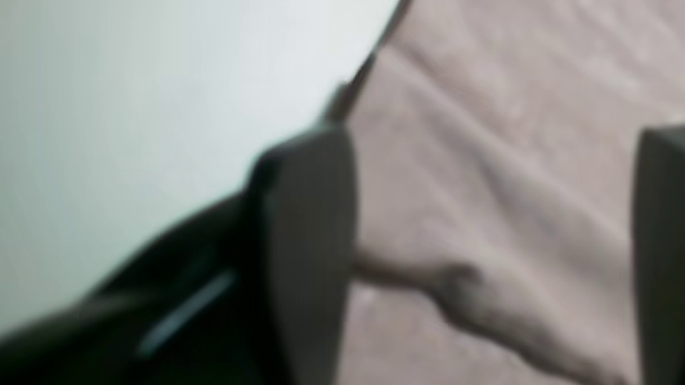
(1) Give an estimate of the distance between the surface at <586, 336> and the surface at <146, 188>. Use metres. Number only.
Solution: 0.125
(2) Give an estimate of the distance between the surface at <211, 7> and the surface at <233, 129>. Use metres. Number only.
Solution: 0.031
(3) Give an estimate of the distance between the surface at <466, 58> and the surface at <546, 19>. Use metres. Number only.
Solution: 0.035
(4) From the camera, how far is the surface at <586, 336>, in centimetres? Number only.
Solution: 19.8
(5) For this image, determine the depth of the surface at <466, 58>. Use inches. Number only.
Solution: 8.0
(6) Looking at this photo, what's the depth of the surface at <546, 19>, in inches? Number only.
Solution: 8.6
